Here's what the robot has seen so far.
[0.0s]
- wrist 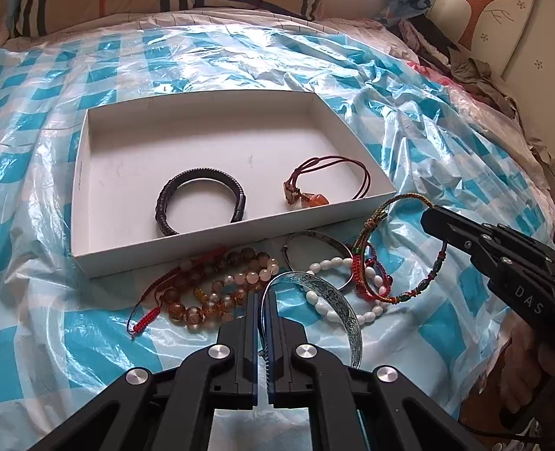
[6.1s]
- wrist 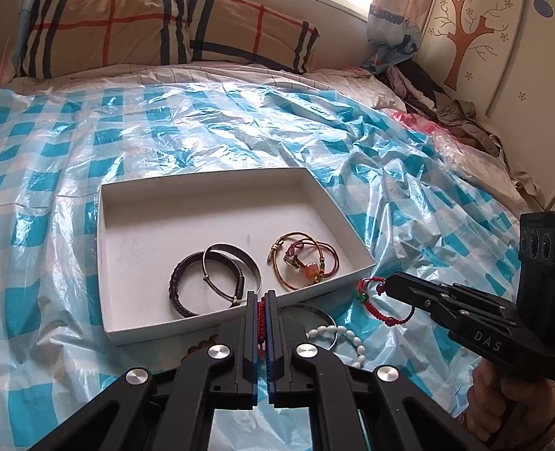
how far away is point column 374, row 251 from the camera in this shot roughly 35.1 cm
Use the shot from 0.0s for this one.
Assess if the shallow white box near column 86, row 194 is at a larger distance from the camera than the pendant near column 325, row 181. no
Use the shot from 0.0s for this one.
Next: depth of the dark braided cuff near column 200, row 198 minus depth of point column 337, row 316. roughly 5.5 cm
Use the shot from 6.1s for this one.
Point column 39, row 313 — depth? roughly 15.5 cm
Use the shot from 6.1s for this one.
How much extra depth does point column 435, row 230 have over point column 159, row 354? roughly 22.9 cm
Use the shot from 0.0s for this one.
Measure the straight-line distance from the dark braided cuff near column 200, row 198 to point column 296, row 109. roughly 20.2 cm
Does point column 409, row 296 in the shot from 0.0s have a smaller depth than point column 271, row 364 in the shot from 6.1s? no
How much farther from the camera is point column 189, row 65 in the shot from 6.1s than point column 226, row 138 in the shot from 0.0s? 47.6 cm
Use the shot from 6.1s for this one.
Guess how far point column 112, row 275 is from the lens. roughly 22.6 cm
